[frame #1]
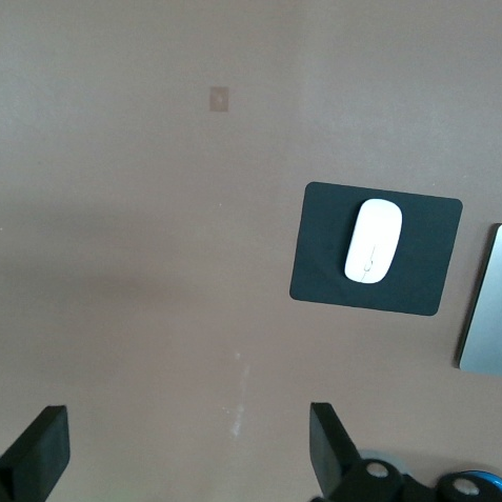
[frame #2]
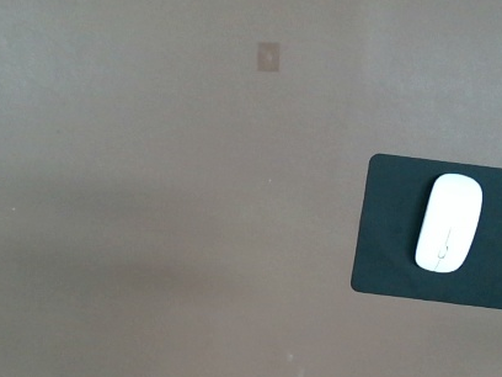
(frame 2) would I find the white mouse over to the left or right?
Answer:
right
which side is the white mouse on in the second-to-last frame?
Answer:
right
